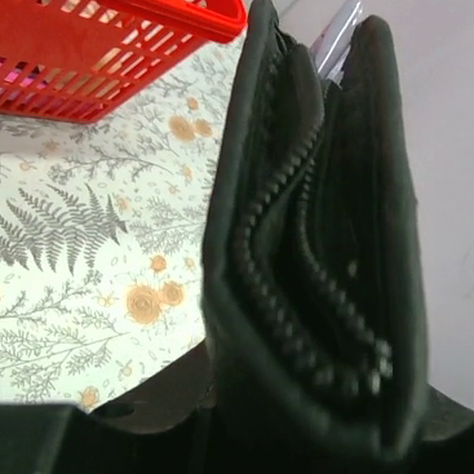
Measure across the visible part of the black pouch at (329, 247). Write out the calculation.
True size ≈ 2.9 cm
Edge pixels: (204, 250), (417, 245)
Size in the image = √((417 − 204)² + (250 − 245)²) = 213 px
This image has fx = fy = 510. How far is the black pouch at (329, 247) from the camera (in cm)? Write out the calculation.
Distance = focal length × true size / size in the image = 510 × 2.9 / 213 = 6.9 cm
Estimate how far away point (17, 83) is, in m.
0.46
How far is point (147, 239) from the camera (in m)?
0.60
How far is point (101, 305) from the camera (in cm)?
52.7
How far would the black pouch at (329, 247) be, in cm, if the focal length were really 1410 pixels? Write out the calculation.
Distance = focal length × true size / size in the image = 1410 × 2.9 / 213 = 19.2 cm
